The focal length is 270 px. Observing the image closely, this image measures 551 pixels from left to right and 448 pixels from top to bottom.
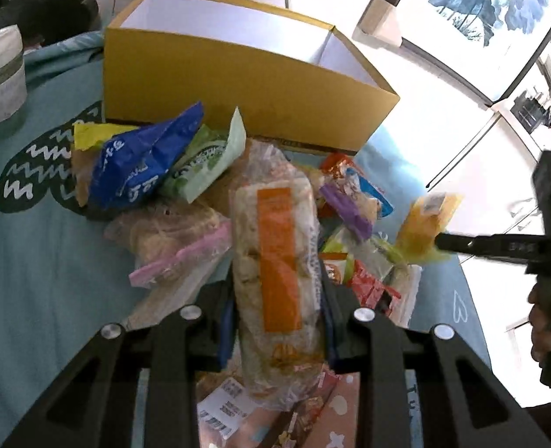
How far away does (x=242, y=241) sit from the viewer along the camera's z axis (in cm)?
9.2

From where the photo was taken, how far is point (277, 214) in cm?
9.1

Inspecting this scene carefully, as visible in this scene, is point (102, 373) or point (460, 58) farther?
point (460, 58)

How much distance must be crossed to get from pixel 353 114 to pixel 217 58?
0.548ft

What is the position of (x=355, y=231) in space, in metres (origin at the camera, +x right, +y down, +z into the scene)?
(0.079, 0.009, 0.258)

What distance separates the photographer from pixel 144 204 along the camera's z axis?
173 mm

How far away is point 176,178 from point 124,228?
57 millimetres

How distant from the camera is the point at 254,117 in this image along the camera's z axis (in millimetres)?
265

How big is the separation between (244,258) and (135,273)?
0.08 meters

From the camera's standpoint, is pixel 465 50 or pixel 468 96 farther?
pixel 468 96

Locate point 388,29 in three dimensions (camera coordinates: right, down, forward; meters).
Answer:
(0.220, -0.366, 0.381)

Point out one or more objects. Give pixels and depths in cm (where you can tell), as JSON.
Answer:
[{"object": "yellow box", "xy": [242, 92], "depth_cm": 23.4}, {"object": "orange-striped clear pack", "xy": [272, 267]}]

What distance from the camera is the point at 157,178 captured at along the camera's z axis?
0.523ft

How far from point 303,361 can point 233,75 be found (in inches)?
8.97

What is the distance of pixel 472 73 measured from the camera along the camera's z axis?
523 mm

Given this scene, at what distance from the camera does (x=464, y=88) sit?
1.922ft

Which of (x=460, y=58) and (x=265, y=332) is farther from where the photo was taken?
(x=460, y=58)

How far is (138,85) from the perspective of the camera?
0.20m
